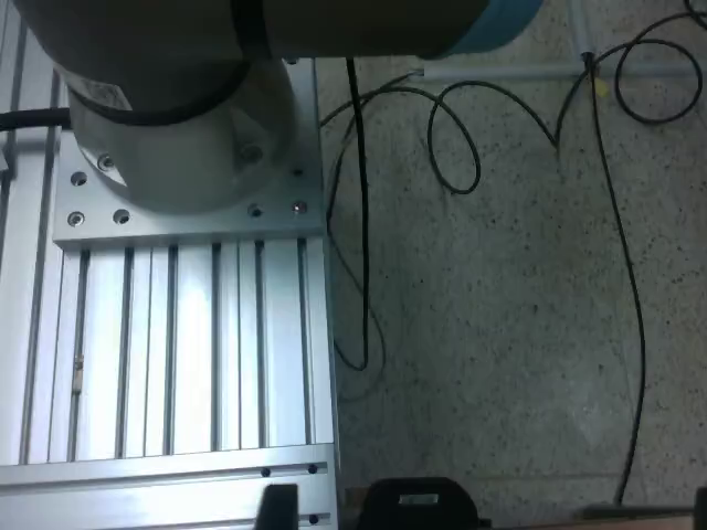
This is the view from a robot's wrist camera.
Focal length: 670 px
- viewer distance to the point at (556,369): 1.27 meters.
- measured depth of the point at (620,487): 1.20 meters.
- camera range to the point at (41,474): 0.42 meters.
- the point at (573,181) camera depth: 1.41 meters.
- the point at (48,145) depth (from camera): 0.50 meters.
- distance from camera to the point at (633,232): 1.37 meters.
